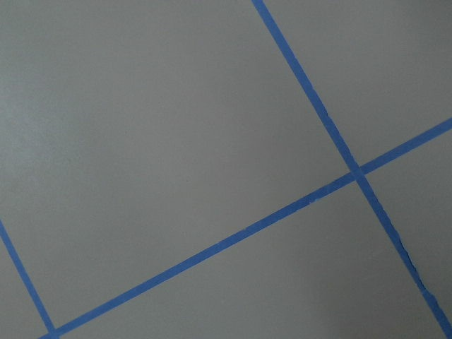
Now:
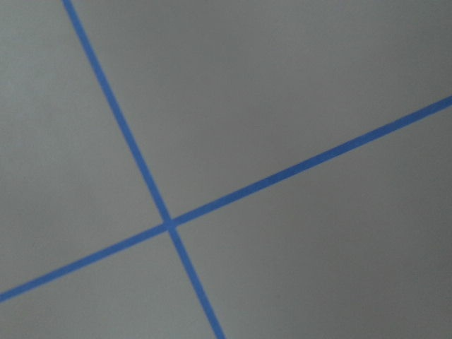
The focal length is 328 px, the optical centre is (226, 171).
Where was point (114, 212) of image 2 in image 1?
out of view
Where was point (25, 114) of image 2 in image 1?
out of view
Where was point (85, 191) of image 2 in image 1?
out of view
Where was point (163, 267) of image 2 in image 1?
out of view
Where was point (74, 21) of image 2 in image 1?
out of view
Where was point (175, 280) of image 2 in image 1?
out of view
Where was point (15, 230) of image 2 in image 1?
out of view
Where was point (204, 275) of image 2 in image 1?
out of view
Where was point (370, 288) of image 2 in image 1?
out of view
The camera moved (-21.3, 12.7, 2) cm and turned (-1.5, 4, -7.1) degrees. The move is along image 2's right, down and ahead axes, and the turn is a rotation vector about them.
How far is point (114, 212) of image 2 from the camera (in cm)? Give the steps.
Match in image 1: out of view, so can't triangulate
Estimated depth ≈ 37.1 cm
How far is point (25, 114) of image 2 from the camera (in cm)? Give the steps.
Match in image 1: out of view, so can't triangulate
Estimated depth ≈ 37.6 cm
